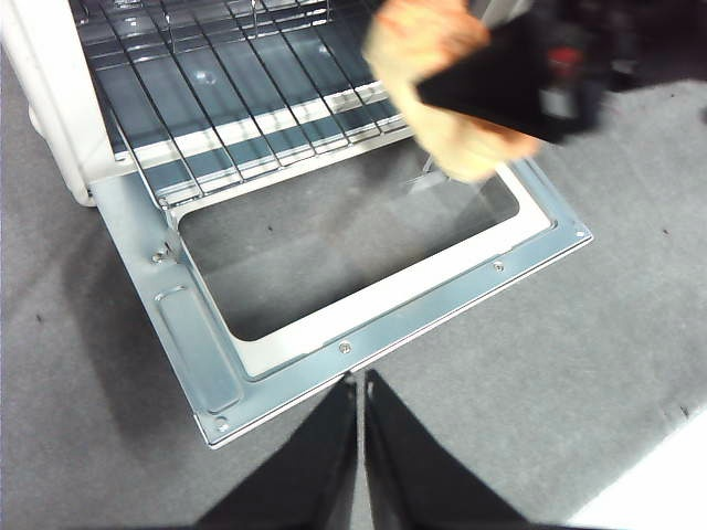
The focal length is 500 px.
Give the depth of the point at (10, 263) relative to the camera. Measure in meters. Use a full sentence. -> The distance between the lens and the point at (10, 263) is 0.295 m.
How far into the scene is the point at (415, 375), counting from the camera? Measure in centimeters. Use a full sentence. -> The point at (415, 375) is at a depth of 33.1 cm.
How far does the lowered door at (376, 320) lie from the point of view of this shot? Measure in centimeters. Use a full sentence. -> From the viewpoint of this photo, the lowered door at (376, 320) is 29.5 cm away.
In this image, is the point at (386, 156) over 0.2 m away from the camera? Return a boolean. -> True
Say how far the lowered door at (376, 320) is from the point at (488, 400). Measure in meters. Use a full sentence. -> The Euclidean distance from the lowered door at (376, 320) to the point at (488, 400) measures 0.104 m.
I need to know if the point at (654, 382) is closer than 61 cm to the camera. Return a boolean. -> True
